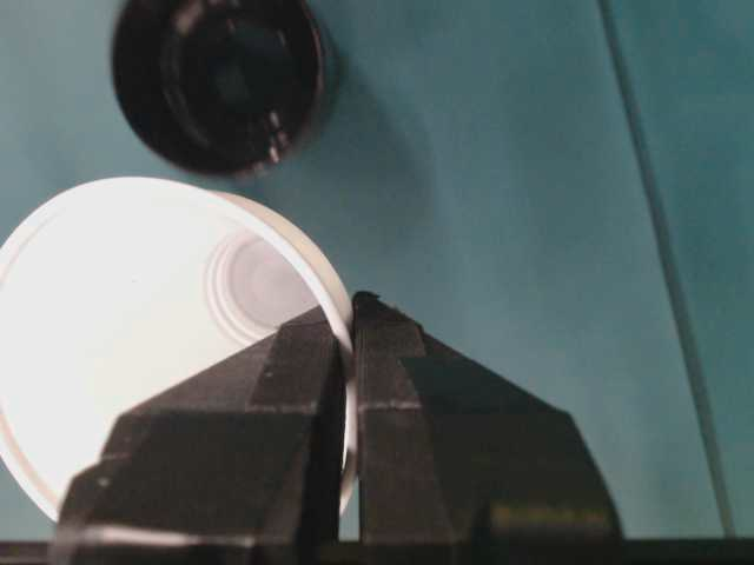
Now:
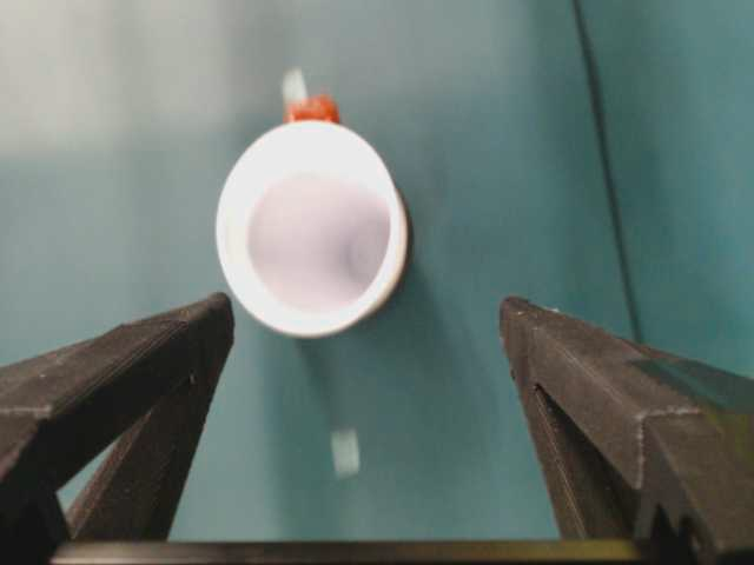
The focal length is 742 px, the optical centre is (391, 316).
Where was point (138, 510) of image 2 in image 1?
on the gripper
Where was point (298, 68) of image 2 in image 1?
out of view
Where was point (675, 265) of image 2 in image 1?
[673, 18]
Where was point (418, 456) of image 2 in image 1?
[393, 292]
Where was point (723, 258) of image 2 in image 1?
out of view
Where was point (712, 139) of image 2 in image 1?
out of view
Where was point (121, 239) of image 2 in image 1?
[3, 101]
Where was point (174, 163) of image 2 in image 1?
out of view
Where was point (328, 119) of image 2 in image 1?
out of view
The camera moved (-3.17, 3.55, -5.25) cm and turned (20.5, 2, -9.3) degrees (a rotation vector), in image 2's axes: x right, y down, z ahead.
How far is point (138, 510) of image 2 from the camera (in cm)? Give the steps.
Same point in image 1: it moves with the camera, so can't triangulate
Depth by eye ≈ 9.5 cm
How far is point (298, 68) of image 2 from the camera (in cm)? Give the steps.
Same point in image 1: out of view, so can't triangulate
Depth by eye ≈ 38.7 cm
